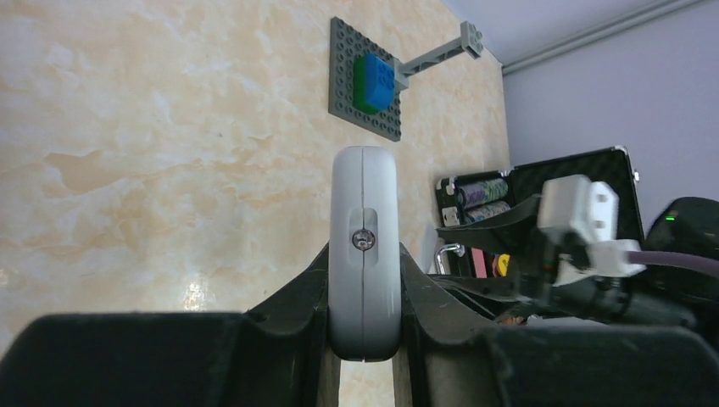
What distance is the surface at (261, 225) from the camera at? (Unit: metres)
Depth: 0.345 m.

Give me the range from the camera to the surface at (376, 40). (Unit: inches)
Estimated at 20.7 in.

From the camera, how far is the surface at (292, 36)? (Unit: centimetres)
I'd estimate 40.7 cm.

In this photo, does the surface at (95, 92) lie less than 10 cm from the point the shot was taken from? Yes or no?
No

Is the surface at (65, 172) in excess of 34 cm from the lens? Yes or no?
No

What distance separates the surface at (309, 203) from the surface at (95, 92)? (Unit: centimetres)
I get 20.4 cm.

